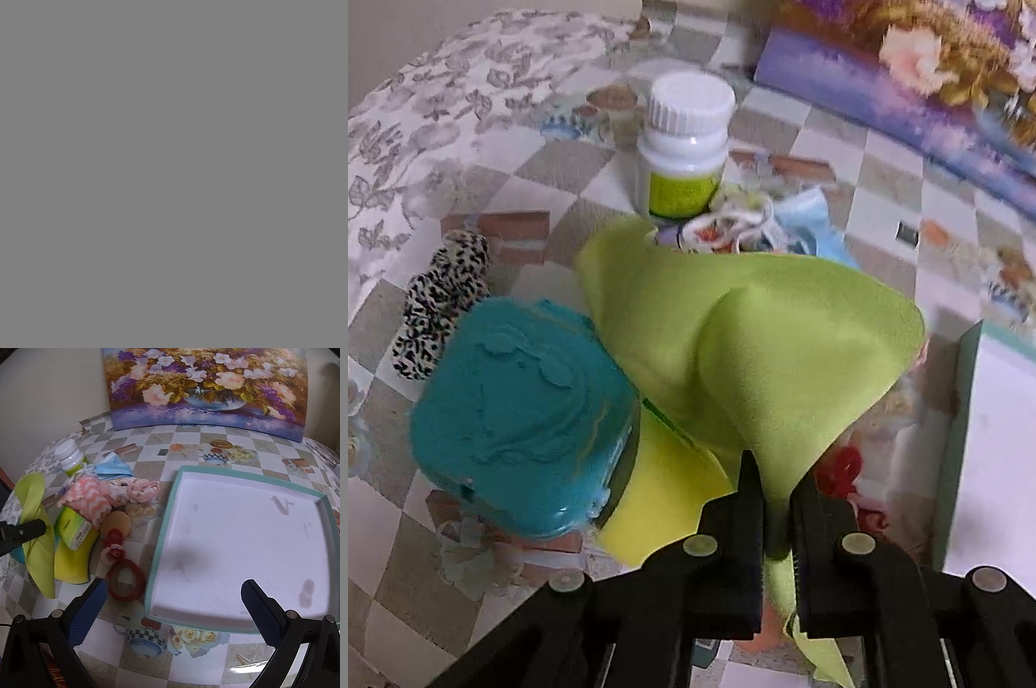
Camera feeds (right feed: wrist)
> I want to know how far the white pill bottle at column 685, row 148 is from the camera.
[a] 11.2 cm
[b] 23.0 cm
b
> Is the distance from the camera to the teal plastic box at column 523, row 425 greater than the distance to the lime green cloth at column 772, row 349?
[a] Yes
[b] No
a
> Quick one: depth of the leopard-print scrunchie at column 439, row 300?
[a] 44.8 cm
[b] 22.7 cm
b
